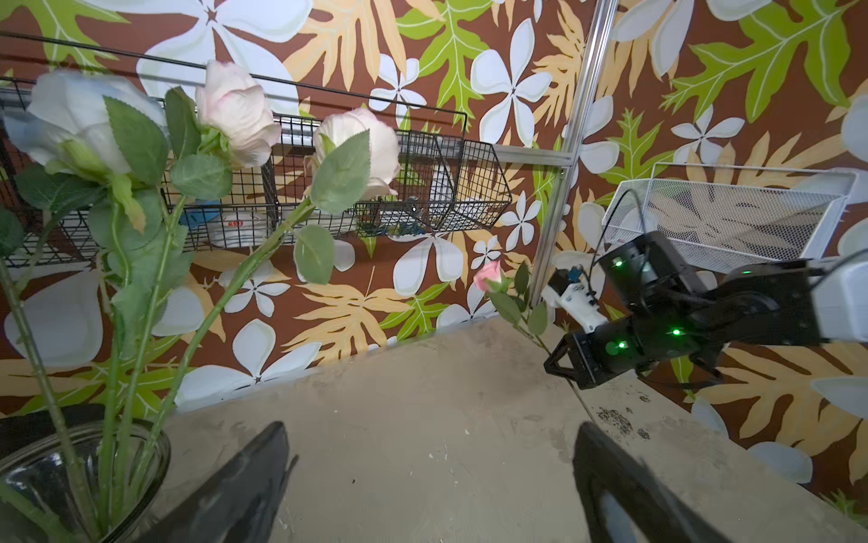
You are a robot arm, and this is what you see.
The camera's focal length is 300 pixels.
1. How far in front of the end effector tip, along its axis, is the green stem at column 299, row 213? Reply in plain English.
About 14.9 cm along the axis.
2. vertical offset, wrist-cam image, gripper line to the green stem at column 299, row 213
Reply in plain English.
Should be 2.2 cm up.
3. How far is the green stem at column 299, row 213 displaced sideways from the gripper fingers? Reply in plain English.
For the green stem at column 299, row 213: 9.5 cm to the left.
